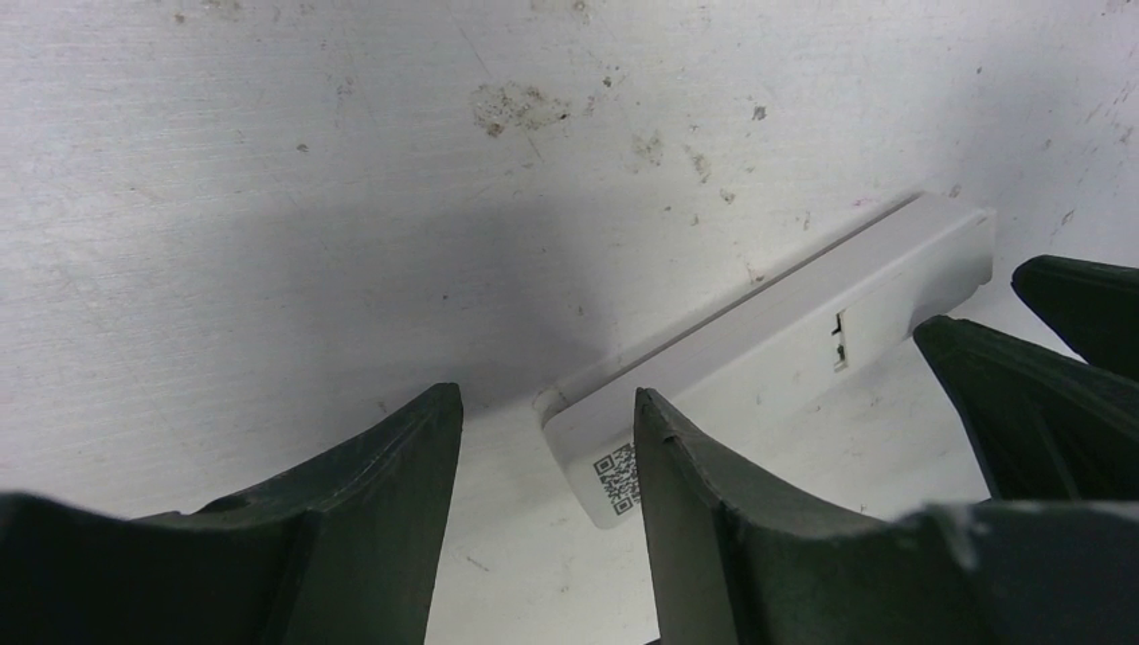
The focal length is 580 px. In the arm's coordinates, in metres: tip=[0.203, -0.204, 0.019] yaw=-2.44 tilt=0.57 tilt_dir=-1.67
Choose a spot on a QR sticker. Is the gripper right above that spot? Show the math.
QR sticker: pixel (614, 469)
Spot straight below the gripper: (529, 371)
Error right in the picture ≈ 0.015 m
Error up in the picture ≈ -0.022 m
Picture right, in the arm's axes = (cos(yaw), sin(yaw)) = (cos(-2.44), sin(-2.44)) = (-0.764, -0.645)
Picture up, in the arm's axes = (-sin(yaw), cos(yaw)) = (0.645, -0.764)
Move = error right × picture right + error up × picture up = 0.015 × (-0.764, -0.645) + (-0.022) × (0.645, -0.764) = (-0.026, 0.007) m
New position = tip + move = (0.203, -0.204) + (-0.026, 0.007) = (0.177, -0.197) m
Distance to move = √((-0.026)² + 0.007²) = 0.027 m
Lined up (within 0.02 m)? 0.027 ≥ 0.02, so no
